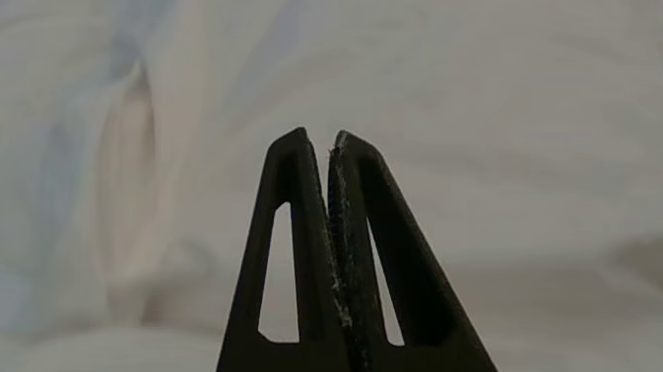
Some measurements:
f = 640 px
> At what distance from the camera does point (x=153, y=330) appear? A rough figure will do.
Estimated at 28 cm.
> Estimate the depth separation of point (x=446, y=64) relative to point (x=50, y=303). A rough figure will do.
Estimated 5 cm.
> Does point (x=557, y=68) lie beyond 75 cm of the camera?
No.
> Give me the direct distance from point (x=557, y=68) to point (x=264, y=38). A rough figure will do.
Just about 15 cm.
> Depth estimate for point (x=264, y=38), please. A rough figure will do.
Estimated at 35 cm.
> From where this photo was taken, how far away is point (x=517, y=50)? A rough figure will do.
It's about 34 cm away.
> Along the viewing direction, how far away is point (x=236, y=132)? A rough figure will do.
I'd say 32 cm.
